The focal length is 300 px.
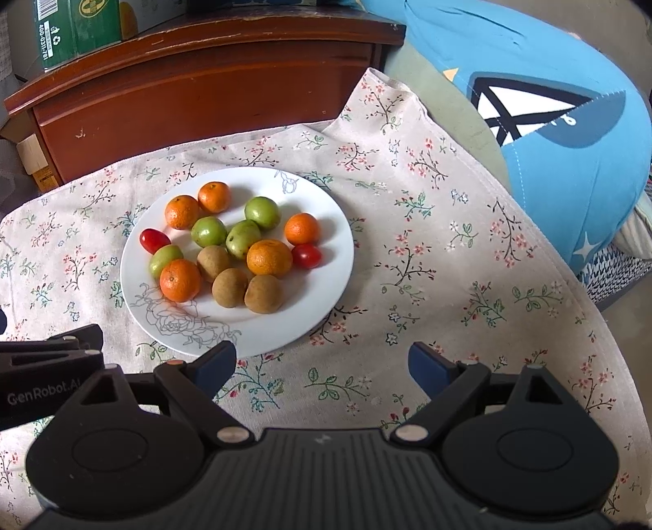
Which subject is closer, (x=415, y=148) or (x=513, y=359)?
(x=513, y=359)

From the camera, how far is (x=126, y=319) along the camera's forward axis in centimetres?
21.4

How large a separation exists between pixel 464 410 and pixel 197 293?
7.90 inches

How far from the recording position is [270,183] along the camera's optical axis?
0.30m

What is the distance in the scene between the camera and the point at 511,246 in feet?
0.69

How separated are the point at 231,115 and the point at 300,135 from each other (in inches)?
3.62

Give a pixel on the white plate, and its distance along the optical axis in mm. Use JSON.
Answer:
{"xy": [326, 228], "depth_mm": 269}

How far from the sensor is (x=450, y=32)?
19.9 cm

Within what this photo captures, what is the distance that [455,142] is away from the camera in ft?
0.76

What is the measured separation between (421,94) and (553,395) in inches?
12.46

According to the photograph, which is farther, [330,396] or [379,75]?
[379,75]

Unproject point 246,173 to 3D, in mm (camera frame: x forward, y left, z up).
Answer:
(303, 79, 106)

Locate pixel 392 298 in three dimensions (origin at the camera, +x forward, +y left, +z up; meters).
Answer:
(0.243, -0.057, -0.020)

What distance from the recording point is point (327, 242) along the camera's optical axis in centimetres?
26.0

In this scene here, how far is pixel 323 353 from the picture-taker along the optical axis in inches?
8.32

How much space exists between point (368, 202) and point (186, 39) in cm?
26.2

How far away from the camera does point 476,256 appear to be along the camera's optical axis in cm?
24.7
